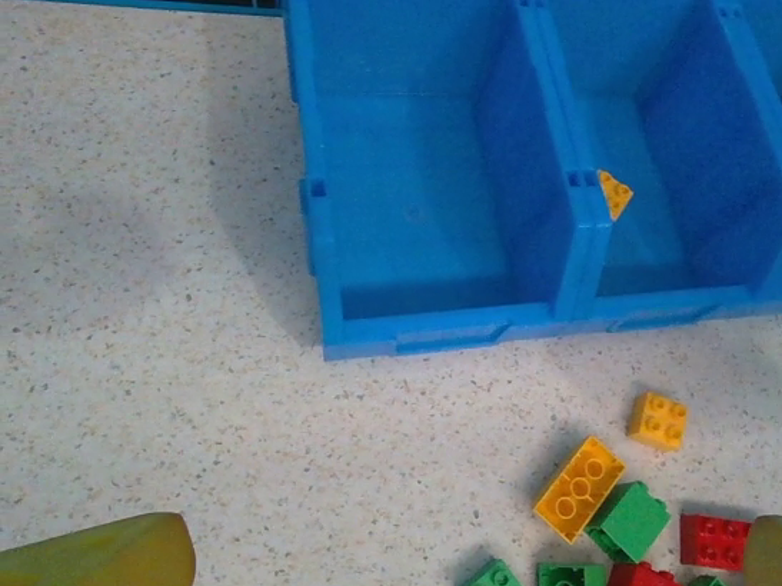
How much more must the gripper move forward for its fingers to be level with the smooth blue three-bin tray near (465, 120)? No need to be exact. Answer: Around 42 centimeters to go.
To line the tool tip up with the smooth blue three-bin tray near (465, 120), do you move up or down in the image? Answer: Needs to go up.
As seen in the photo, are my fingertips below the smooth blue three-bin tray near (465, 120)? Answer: Yes.
